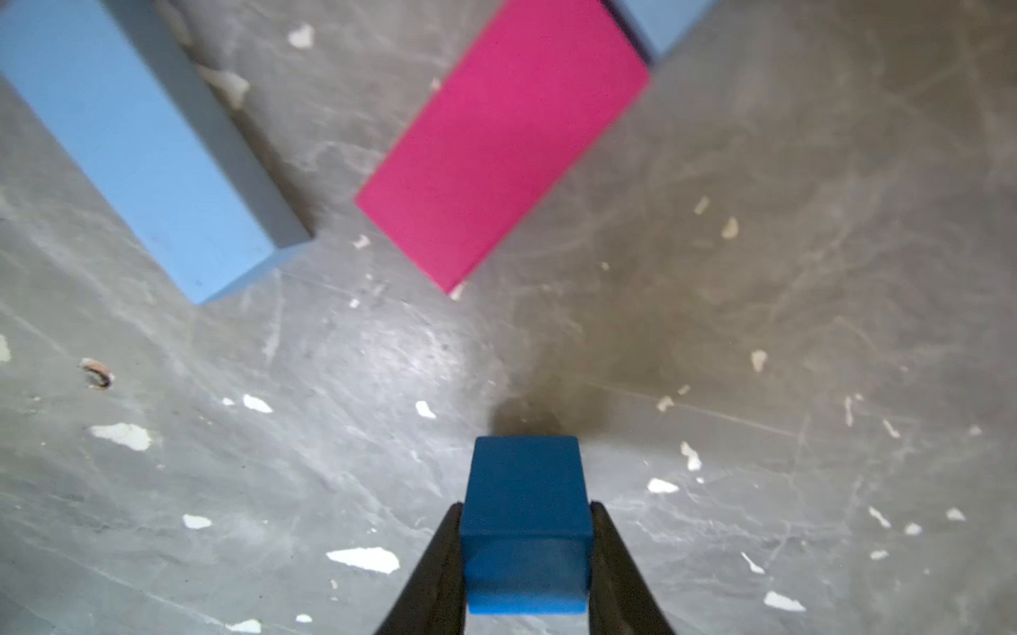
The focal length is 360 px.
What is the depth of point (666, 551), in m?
0.13
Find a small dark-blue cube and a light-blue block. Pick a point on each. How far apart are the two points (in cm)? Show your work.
Small dark-blue cube: pixel (527, 521), depth ≈ 8.3 cm
Light-blue block: pixel (97, 67), depth ≈ 7.2 cm
Offset in the image plane ≈ 12.7 cm
Depth offset = 8.3 − 7.2 = 1.1 cm
Distance = √(offset in the image plane² + depth offset²) = √(12.7² + 1.1²) = 12.7 cm
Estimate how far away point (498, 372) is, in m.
0.11
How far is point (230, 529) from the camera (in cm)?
13.1
